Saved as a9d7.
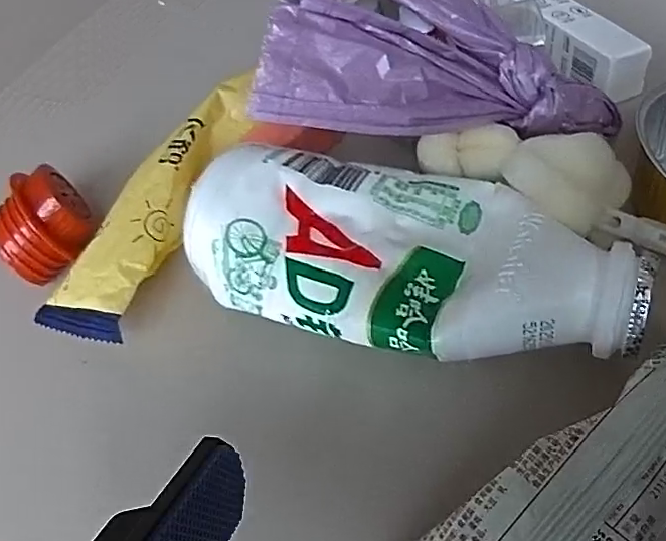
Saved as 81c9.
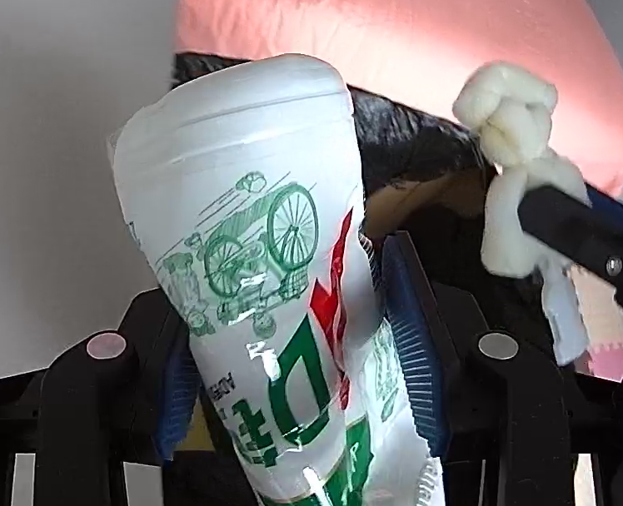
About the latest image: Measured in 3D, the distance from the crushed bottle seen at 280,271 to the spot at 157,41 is 20.4 centimeters.
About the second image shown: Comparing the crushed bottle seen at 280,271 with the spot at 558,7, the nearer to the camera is the crushed bottle seen at 280,271.
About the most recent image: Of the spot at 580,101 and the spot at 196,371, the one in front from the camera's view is the spot at 196,371.
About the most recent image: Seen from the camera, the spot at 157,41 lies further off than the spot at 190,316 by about 15.0 centimeters.
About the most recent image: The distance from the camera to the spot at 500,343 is 8.2 centimeters.
